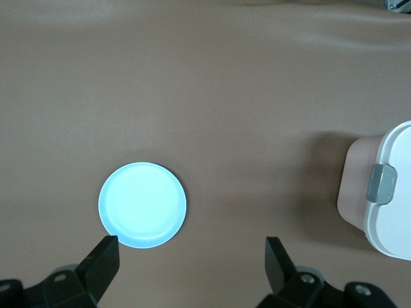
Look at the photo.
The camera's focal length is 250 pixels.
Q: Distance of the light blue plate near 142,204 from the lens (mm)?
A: ~543 millimeters
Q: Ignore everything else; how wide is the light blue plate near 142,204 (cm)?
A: ~18.7 centimeters
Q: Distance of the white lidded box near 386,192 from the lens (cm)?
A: ~40.7 centimeters
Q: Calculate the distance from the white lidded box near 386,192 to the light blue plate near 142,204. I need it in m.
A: ~0.459 meters
